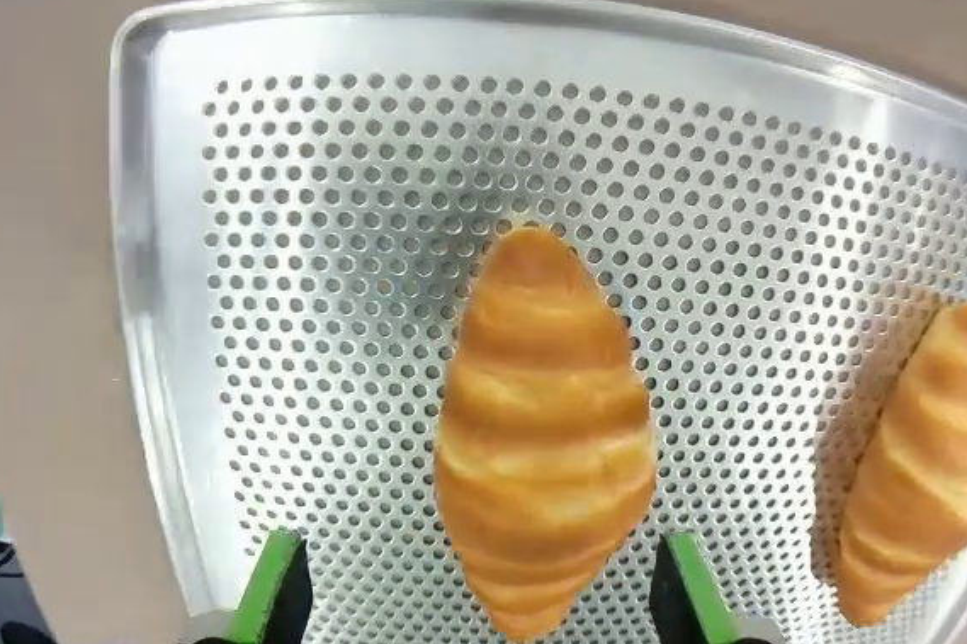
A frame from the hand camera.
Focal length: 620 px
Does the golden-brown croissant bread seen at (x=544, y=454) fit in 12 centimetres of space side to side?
Yes

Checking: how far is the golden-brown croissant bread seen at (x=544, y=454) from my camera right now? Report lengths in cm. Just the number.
16.3

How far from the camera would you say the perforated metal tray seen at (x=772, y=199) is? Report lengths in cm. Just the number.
17.6

